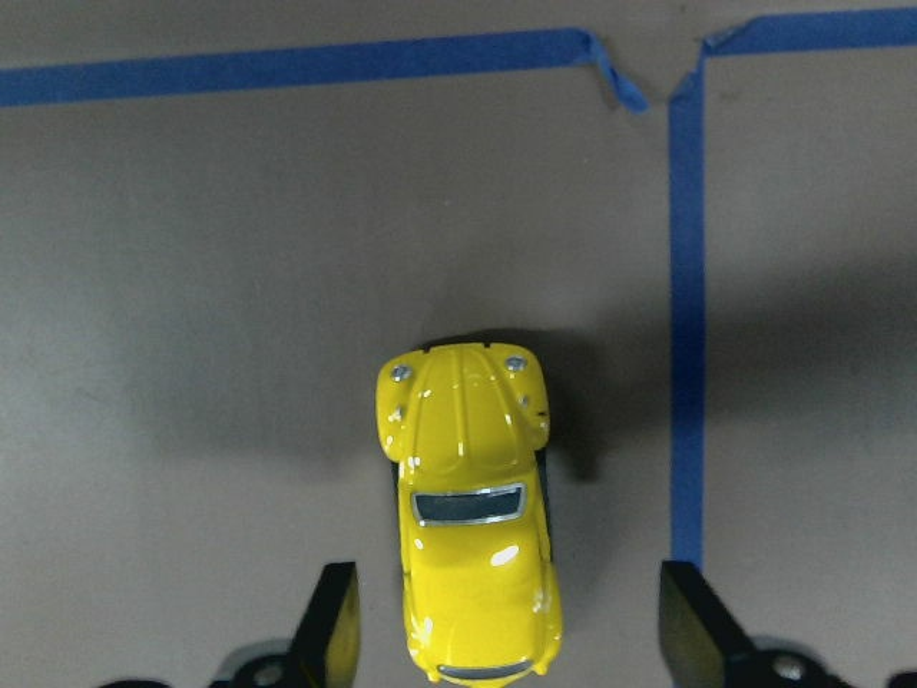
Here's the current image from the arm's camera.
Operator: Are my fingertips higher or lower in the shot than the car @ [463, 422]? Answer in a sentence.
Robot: The fingertips are lower in the shot.
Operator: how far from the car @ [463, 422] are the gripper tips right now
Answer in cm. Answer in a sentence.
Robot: The gap from the gripper tips to the car @ [463, 422] is around 4.3 cm.
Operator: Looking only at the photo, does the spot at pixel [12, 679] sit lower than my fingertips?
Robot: Yes.
